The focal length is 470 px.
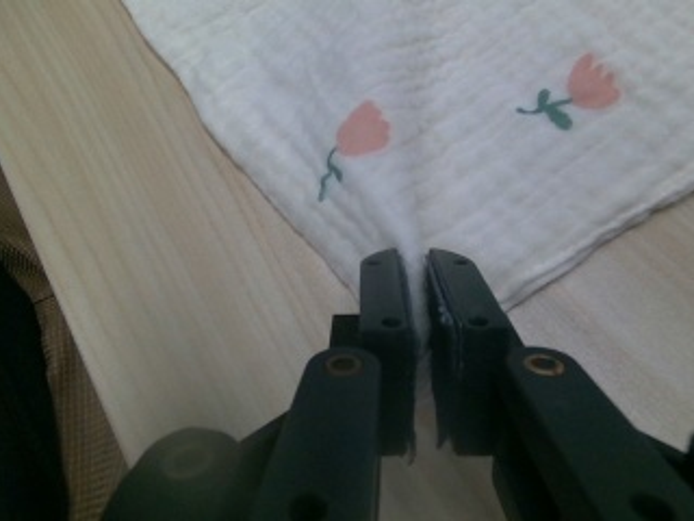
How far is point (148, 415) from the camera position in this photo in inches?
4.63

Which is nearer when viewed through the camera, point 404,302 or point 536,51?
point 404,302

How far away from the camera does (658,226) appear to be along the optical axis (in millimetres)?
109

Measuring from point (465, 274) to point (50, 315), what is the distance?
0.645 feet

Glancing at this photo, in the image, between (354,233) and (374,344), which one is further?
(354,233)

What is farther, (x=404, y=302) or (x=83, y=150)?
(x=83, y=150)

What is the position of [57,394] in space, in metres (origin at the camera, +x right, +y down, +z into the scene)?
(-0.118, 0.054, 0.197)

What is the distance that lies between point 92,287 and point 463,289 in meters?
0.107

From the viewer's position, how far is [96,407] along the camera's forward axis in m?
0.192

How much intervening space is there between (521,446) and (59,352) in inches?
7.93

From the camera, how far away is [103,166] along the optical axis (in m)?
0.154

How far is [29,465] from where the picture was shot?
18.1 cm

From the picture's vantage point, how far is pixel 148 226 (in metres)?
0.140

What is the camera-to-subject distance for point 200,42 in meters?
0.167

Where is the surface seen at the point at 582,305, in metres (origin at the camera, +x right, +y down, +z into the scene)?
(0.055, 0.010, 0.106)

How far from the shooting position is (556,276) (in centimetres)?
11.0

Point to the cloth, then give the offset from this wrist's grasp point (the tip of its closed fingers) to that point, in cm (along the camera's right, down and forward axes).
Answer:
(521, 140), offset (3.3, -3.9, 1.4)

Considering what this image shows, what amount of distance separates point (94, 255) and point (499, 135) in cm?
12.1
